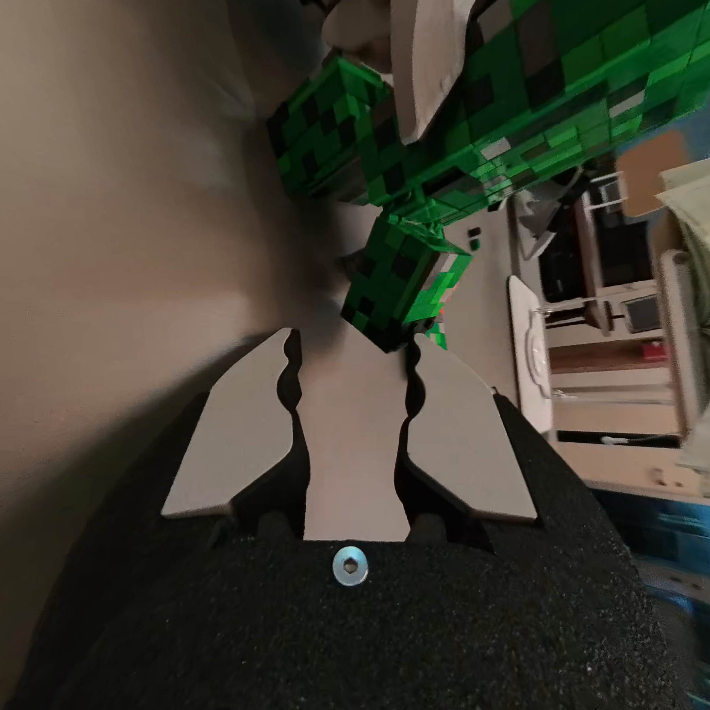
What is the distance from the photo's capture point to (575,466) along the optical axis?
316.3cm

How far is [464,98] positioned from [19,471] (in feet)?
0.533

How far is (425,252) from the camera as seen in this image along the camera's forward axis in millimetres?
115

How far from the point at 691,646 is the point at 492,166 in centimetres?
364.6

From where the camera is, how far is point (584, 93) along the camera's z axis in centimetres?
8.2

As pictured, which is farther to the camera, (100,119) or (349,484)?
(349,484)

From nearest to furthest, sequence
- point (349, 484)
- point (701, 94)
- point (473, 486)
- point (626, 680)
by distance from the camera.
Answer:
point (626, 680) → point (473, 486) → point (701, 94) → point (349, 484)

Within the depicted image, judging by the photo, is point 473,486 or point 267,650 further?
point 473,486

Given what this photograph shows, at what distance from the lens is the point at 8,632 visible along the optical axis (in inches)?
2.86

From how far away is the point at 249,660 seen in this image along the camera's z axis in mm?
40

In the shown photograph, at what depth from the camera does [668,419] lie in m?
2.762

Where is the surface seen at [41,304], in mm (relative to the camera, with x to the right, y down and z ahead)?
(-87, -14, 84)

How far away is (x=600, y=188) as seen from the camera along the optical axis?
2.030m

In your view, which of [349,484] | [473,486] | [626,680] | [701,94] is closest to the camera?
[626,680]

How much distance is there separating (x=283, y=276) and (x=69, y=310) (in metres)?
0.080

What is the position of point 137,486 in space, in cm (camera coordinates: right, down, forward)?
(-4.7, 2.8, 6.5)

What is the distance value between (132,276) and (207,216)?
39 mm

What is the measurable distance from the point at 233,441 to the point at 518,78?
124 millimetres

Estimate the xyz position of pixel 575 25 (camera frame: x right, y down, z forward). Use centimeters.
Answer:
(5.5, -8.1, 7.6)

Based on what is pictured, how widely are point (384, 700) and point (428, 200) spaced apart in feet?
0.460

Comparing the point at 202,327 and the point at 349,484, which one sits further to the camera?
the point at 349,484

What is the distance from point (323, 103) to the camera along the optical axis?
126 mm

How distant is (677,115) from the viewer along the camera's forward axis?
0.106 meters
